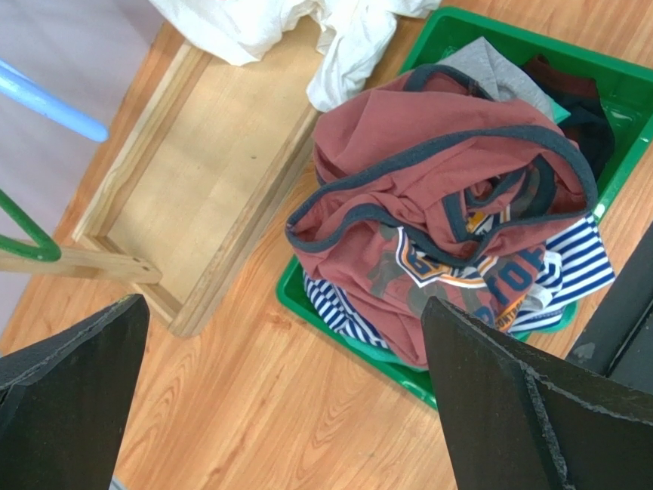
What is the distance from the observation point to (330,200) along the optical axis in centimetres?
43.2

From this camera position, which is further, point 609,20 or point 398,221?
point 609,20

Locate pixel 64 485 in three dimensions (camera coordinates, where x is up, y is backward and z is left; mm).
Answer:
(-46, -89, 50)

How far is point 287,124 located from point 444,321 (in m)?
0.547

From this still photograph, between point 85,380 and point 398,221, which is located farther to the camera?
point 398,221

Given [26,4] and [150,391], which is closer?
[26,4]

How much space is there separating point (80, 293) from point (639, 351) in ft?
2.373

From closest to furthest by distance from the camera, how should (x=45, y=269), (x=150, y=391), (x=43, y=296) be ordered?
1. (x=45, y=269)
2. (x=150, y=391)
3. (x=43, y=296)

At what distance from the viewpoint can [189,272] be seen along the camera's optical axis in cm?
66.4

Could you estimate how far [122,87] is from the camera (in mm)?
742

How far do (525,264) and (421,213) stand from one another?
0.325 ft

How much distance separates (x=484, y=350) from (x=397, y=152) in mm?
326

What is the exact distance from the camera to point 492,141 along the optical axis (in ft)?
1.239

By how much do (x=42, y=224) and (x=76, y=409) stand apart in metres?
0.764

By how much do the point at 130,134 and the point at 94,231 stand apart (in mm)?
162

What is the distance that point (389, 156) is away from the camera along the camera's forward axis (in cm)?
41.8

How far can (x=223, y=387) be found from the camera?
630 mm

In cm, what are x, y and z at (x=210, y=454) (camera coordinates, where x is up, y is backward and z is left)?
(-27.2, -62.4, 15.1)

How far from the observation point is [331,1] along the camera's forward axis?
556mm

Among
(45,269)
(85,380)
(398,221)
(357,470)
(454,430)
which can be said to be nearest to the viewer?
(85,380)

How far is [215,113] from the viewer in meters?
0.683

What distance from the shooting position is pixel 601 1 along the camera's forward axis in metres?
0.544

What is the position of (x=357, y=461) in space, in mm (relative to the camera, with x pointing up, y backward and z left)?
(-248, -564, -34)
